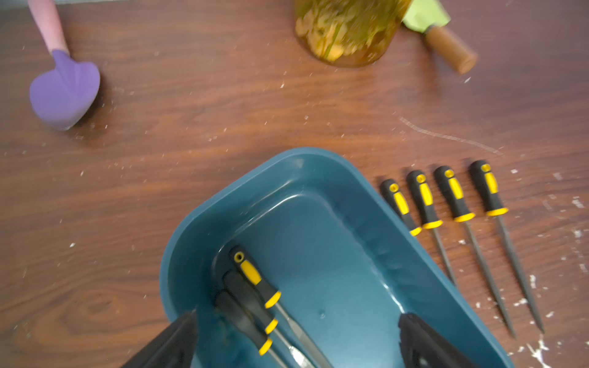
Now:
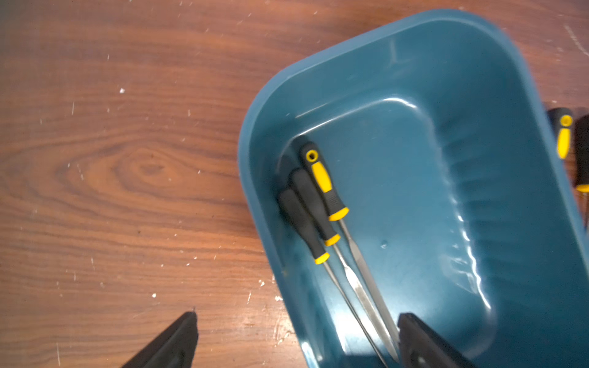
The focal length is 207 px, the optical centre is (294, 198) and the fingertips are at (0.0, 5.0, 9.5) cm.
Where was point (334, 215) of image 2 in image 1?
[269, 302]
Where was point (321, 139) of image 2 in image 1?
[248, 238]
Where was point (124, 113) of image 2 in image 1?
[73, 263]
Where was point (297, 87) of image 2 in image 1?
[210, 215]
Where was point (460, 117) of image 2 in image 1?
[342, 198]
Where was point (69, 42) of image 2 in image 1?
[26, 217]
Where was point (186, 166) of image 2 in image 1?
[132, 294]
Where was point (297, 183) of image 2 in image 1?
[229, 285]
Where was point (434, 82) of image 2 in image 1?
[315, 180]
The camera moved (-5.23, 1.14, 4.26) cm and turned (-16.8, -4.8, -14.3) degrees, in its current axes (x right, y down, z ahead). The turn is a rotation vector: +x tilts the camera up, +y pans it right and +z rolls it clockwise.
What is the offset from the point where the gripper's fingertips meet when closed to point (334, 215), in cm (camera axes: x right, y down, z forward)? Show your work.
Match in image 1: (269, 302)
Lens distortion: small
With the camera's turn undone = (269, 302) rotated by (16.8, 4.8, 14.3) degrees = (273, 228)
Shift in x = 273 - 334 = -61 px
Pixels from centre = 273 - 294 = -21 px
Depth = (focal length × move right - pixels from centre × move ahead) / shift = (207 × (-5.23) - (-21) × 4.26) / (-61) = (-1082.61 - (-89.46)) / (-61) = -993.15 / (-61) = 16.3 cm
Right of the camera = (x - centre x) × depth / focal length = (334 - 294) × 16.3 / 207 = 3.1 cm
Down from the camera = (y - centre y) × depth / focal length = (215 - 198) × 16.3 / 207 = 1.3 cm
Offset = (right, down, depth) - fingertips = (3.1, 1.3, 16.3) - (0.0, 5.0, 9.5) = (3.1, -3.7, 6.8) cm
Is that point where the fingertips would close? no
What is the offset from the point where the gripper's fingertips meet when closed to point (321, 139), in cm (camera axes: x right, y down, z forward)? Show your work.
Match in image 1: (248, 238)
Lens distortion: small
With the camera's turn undone = (248, 238) rotated by (16.8, 4.8, 14.3) degrees = (265, 167)
Shift in x = 265 - 321 = -56 px
Pixels from centre = 265 - 294 = -29 px
Depth = (focal length × move right - pixels from centre × move ahead) / shift = (207 × (-5.23) - (-29) × 4.26) / (-56) = (-1082.61 - (-123.54)) / (-56) = -959.07 / (-56) = 17.1 cm
Right of the camera ≈ 2.2 cm
Down from the camera ≈ -4.6 cm
Offset = (right, down, depth) - fingertips = (2.2, -4.6, 17.1) - (0.0, 5.0, 9.5) = (2.2, -9.6, 7.6) cm
Is that point where the fingertips would close? no
